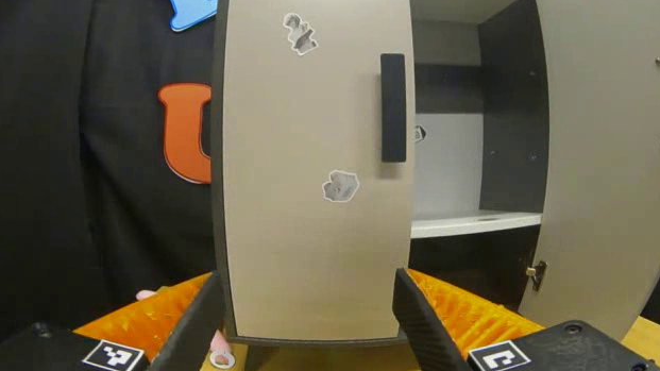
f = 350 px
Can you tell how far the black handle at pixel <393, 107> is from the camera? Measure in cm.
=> Approximately 38 cm.
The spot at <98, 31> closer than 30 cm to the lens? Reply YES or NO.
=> NO.
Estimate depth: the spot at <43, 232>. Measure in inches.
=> 24 in.
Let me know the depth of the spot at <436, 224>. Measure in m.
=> The camera is 0.53 m from the spot at <436, 224>.
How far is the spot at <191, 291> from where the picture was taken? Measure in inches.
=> Somewhere near 5 in.
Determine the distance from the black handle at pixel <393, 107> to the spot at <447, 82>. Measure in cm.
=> Looks like 41 cm.
